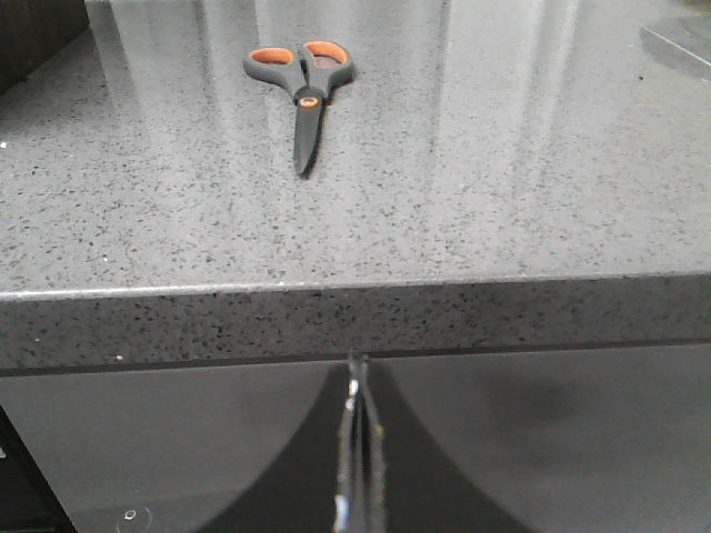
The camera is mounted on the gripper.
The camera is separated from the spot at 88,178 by 27 centimetres.
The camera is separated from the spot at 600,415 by 26 centimetres.
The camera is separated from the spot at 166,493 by 27 centimetres.
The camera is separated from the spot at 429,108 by 35 centimetres.
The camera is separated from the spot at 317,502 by 7 centimetres.
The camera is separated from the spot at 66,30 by 44 centimetres.
